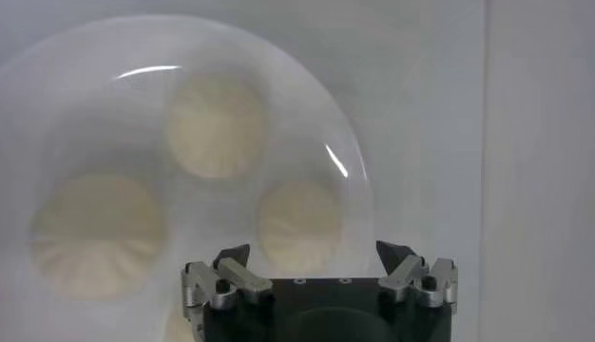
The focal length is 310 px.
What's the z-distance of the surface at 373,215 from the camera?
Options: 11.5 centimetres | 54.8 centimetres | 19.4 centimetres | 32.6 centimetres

32.6 centimetres

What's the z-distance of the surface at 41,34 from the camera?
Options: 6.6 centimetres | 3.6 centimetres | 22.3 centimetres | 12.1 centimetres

22.3 centimetres

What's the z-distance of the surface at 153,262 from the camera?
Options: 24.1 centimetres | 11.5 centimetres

24.1 centimetres

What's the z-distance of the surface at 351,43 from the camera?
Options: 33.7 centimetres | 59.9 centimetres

33.7 centimetres

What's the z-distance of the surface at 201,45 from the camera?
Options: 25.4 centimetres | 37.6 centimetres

25.4 centimetres

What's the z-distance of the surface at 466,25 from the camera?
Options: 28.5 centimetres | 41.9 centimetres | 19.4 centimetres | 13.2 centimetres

41.9 centimetres

